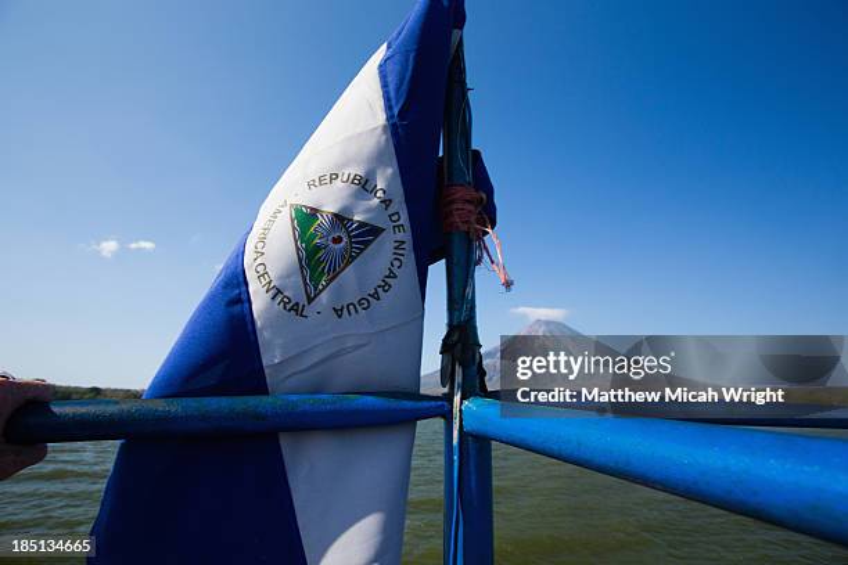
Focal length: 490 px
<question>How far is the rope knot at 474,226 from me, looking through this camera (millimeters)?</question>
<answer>521 mm</answer>
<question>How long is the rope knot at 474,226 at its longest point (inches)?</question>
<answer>5.1 in</answer>
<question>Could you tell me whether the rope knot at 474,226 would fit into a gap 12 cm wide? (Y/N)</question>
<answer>Y</answer>
